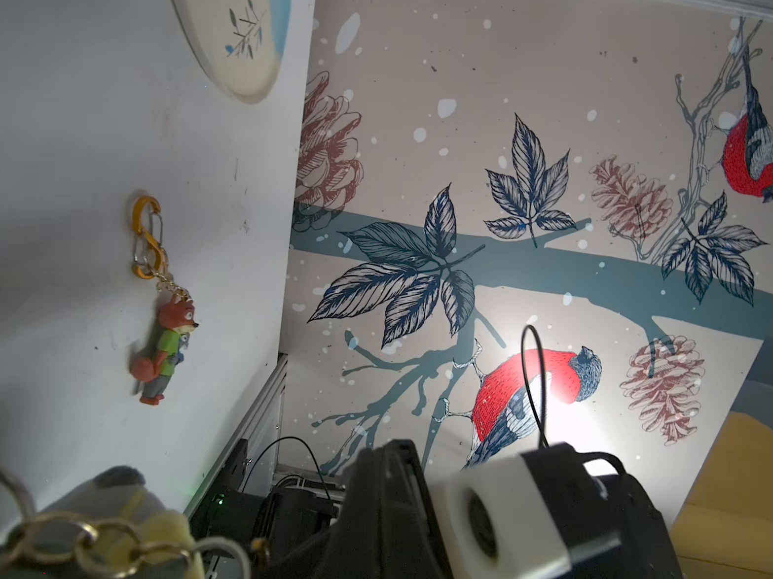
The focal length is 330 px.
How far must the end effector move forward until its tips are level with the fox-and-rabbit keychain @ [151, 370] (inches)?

4.8 in in the pointing direction.

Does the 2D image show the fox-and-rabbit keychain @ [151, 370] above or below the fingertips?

The fox-and-rabbit keychain @ [151, 370] appears above the fingertips in the 2D image.

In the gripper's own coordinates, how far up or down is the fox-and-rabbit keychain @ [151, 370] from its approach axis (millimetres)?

Shift 75 mm down.

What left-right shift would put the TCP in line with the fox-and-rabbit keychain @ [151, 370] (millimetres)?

It's 164 mm to the left.

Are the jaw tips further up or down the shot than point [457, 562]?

The jaw tips are further up in the shot.

